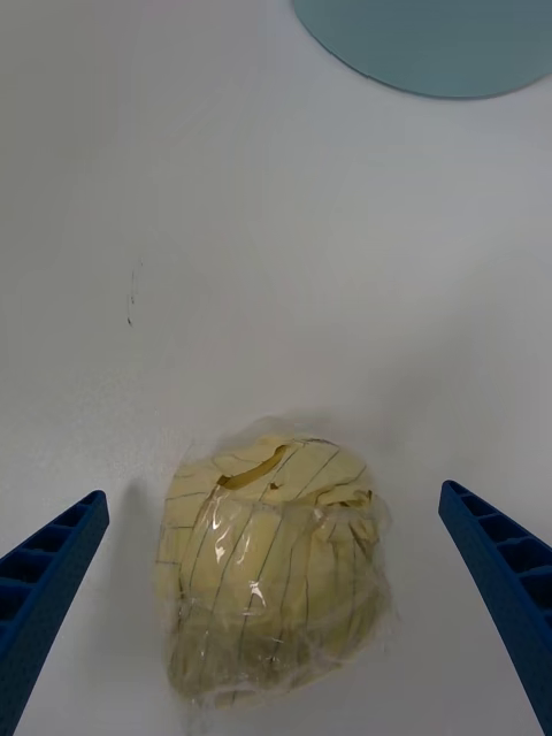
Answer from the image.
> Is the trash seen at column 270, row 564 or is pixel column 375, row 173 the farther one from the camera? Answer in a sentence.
Depth comparison of the trash seen at column 270, row 564 and pixel column 375, row 173: the farther is pixel column 375, row 173.
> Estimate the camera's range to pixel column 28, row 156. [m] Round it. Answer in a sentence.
The range from the camera to pixel column 28, row 156 is 0.18 metres.
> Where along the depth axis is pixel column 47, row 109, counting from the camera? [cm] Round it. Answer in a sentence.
Looking through the camera, pixel column 47, row 109 is about 18 centimetres away.
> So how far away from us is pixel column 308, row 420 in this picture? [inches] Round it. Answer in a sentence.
Along the camera's viewing axis, pixel column 308, row 420 is 6 inches out.
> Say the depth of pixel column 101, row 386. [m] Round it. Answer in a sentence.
Measured from the camera, pixel column 101, row 386 is 0.16 metres away.
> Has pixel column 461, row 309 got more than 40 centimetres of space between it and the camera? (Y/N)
N
